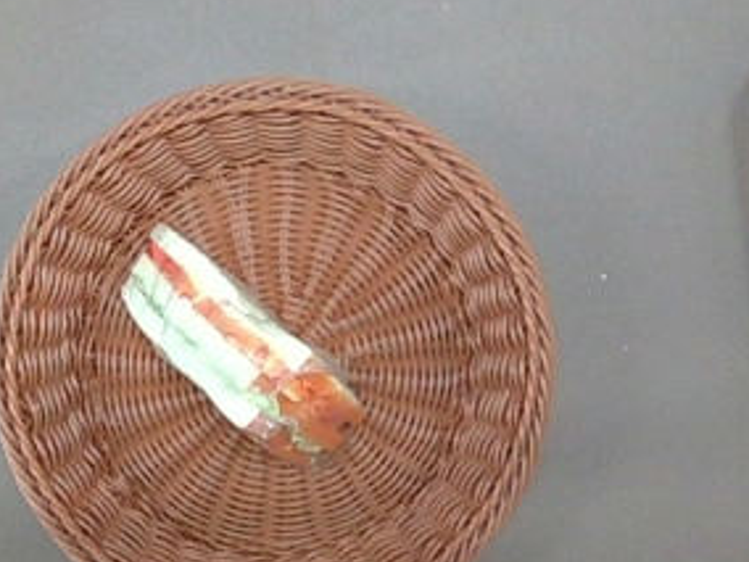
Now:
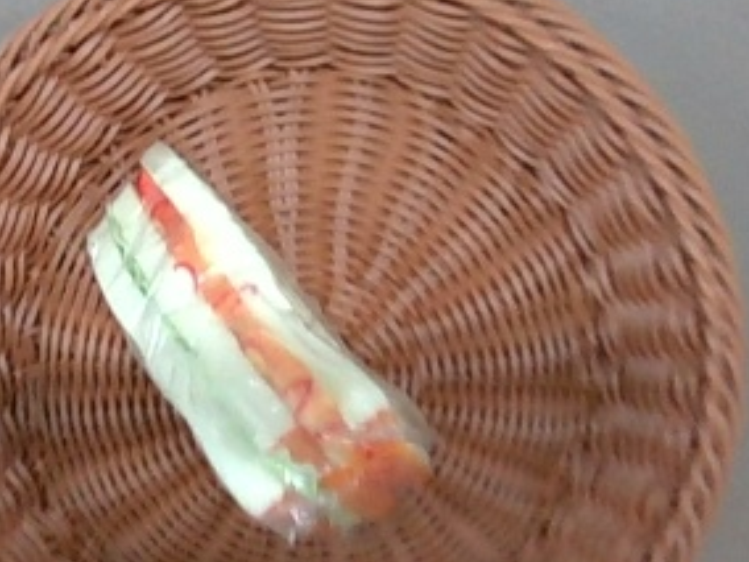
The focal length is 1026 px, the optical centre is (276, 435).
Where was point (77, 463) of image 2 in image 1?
[130, 441]
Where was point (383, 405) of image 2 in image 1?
[310, 355]
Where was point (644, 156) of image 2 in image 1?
[463, 193]
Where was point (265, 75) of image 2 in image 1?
[222, 172]
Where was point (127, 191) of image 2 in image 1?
[143, 256]
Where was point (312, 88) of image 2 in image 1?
[253, 176]
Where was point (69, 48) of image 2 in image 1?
[99, 173]
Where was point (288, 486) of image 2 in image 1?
[260, 409]
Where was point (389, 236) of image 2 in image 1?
[315, 264]
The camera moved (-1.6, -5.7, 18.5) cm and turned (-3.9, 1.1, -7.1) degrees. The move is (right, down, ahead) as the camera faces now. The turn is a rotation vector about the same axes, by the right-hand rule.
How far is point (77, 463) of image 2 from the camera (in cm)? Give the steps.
Match in image 1: (130, 441)
Lens distortion: small
Corrected for the turn = (130, 441) rotated by (3.9, -1.1, 7.1) degrees = (114, 352)
Disparity in y = 352 - 463 = -111 px
Pixels from centre = 352 - 435 = -83 px
Depth = (focal length × move down - pixels from centre × move ahead) / disparity = (1026 × (-5.7) - (-83) × 18.5) / (-111) = (-5848.2 - (-1535.5)) / (-111) = -4312.7 / (-111) = 38.9 cm
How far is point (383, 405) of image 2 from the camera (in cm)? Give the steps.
Match in image 1: (310, 355)
Lens distortion: small
Corrected for the turn = (310, 355) rotated by (3.9, -1.1, 7.1) degrees = (305, 288)
Disparity in y = 288 - 405 = -117 px
Pixels from centre = 288 - 435 = -147 px
Depth = (focal length × move down - pixels from centre × move ahead) / disparity = (1026 × (-5.7) - (-147) × 18.5) / (-117) = (-5848.2 - (-2719.5)) / (-117) = -3128.7 / (-117) = 26.7 cm
